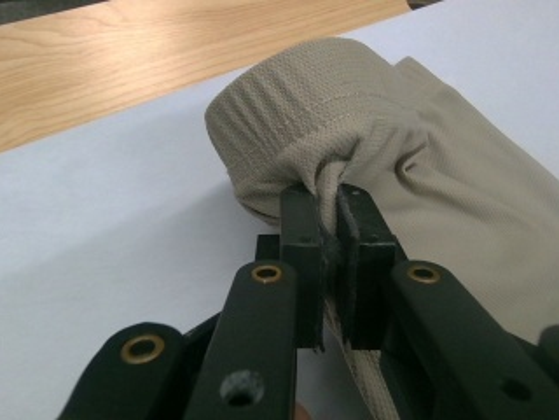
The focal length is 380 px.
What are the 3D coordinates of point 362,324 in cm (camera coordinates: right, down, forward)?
(1.8, 2.5, 8.3)

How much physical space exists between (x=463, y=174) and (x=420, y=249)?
1.94 inches

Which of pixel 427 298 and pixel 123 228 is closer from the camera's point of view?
pixel 427 298

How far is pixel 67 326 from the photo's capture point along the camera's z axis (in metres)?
0.129

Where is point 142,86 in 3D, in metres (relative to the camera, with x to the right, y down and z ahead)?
(-0.075, -0.067, 0.208)

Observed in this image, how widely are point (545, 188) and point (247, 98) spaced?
6.27 inches

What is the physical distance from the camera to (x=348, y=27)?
257 mm

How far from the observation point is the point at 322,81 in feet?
0.359

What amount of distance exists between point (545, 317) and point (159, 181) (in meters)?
0.167

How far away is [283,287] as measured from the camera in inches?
2.75

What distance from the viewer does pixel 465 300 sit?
0.217 feet

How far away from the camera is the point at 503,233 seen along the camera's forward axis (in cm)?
16.8

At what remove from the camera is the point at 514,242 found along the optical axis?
166 mm

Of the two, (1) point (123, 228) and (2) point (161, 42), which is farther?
(2) point (161, 42)

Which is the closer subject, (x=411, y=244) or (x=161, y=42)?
(x=411, y=244)

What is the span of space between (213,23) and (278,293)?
21.9cm

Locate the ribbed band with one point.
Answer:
(306, 97)

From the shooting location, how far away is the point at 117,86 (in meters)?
0.205
